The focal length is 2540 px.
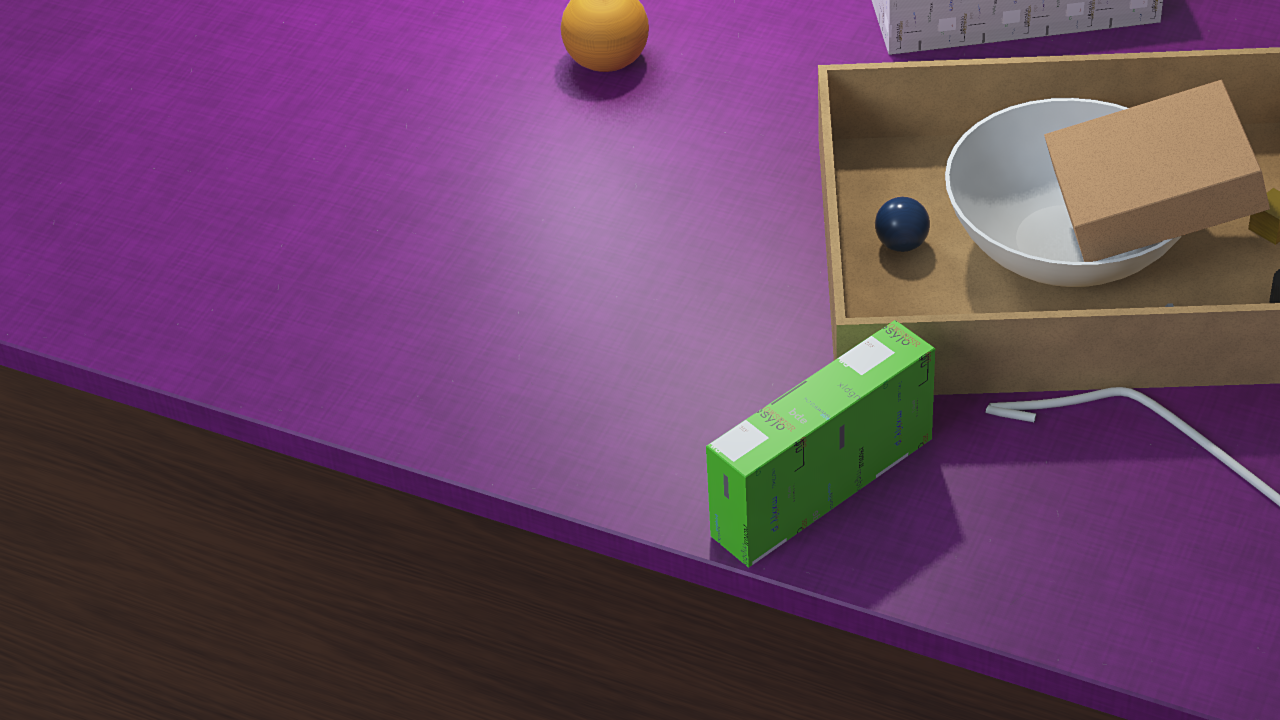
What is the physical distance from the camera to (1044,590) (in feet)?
5.68

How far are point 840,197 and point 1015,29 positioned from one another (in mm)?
254

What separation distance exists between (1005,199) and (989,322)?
207 millimetres

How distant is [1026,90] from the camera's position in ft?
6.69

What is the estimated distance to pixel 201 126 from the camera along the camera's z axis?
84.19 inches

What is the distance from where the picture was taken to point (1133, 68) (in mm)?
2024

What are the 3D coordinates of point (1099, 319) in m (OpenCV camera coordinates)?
(0.329, -0.029, 1.814)

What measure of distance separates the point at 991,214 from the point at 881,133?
0.14m

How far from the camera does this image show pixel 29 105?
2.17 m

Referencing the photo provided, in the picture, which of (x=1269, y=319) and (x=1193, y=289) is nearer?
(x=1269, y=319)

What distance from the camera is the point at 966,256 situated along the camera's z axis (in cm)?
196.9

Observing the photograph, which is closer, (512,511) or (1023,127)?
(512,511)

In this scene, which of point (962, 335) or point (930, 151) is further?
point (930, 151)

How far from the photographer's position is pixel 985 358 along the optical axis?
1842mm

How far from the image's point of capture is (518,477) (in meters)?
1.83

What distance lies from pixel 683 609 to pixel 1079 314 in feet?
3.11

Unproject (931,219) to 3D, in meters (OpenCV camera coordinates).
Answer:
(0.230, -0.111, 2.001)

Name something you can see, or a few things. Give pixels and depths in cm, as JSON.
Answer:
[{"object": "box", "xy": [1156, 171], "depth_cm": 187.4}]
